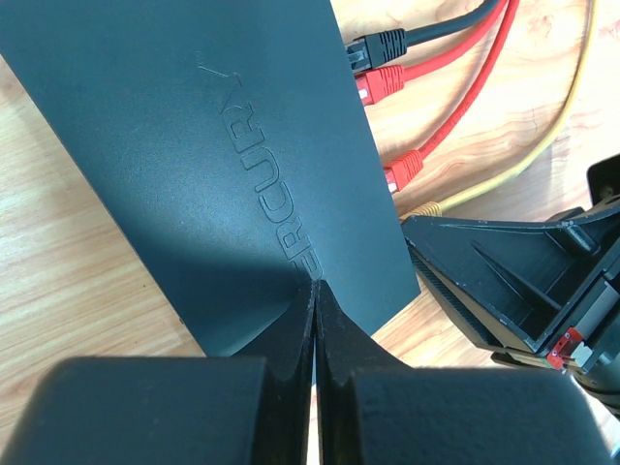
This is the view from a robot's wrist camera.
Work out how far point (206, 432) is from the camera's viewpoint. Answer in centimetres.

about 2.9 centimetres

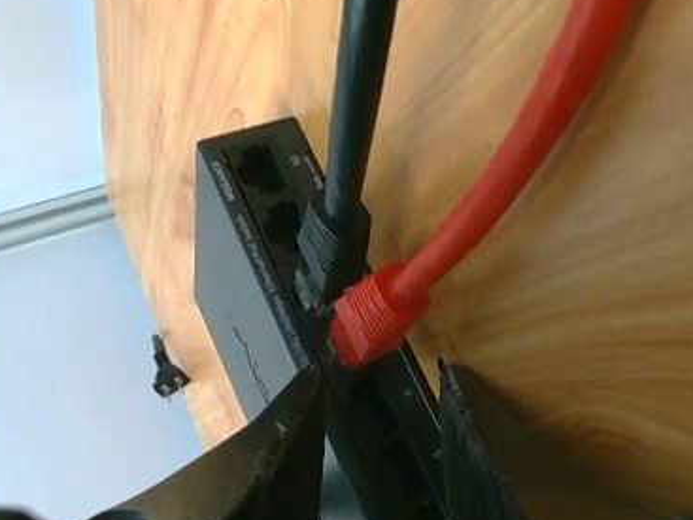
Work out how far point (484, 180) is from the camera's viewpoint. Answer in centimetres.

about 9.8 centimetres

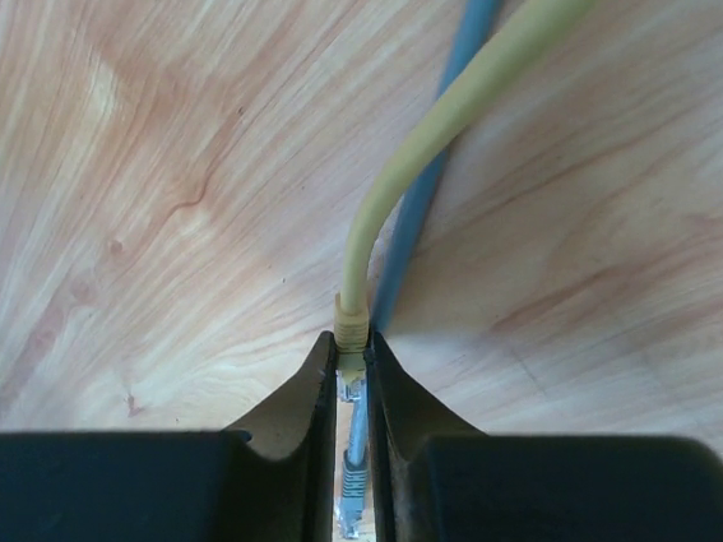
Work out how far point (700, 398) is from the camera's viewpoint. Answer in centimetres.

about 11.6 centimetres

